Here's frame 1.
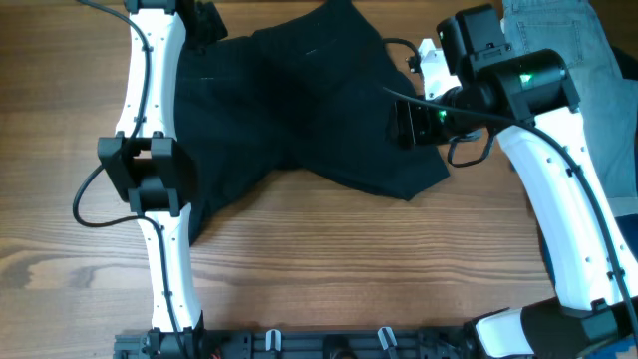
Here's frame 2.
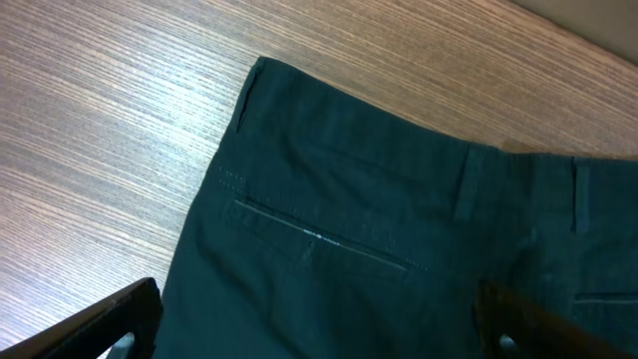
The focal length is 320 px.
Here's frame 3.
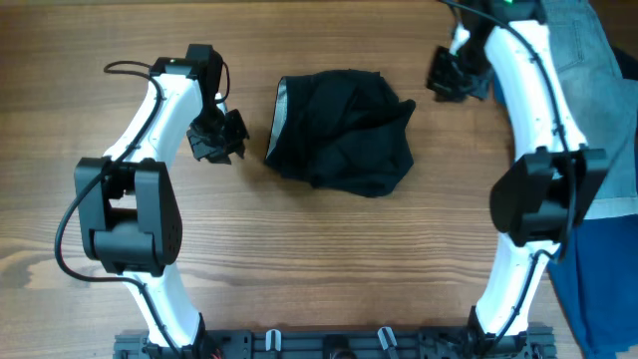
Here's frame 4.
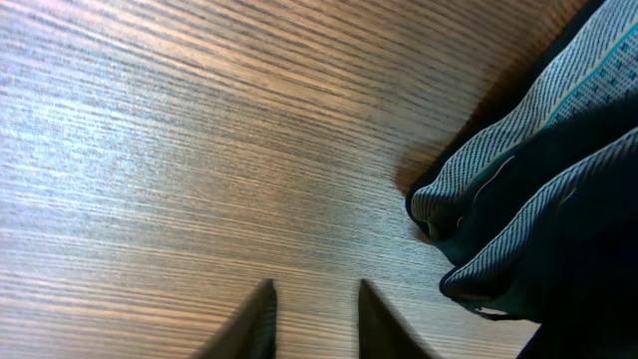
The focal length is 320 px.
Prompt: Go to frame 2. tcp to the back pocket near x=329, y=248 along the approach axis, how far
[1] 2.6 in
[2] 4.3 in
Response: [2]

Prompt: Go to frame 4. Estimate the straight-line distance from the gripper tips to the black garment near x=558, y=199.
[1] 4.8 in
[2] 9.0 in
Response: [1]

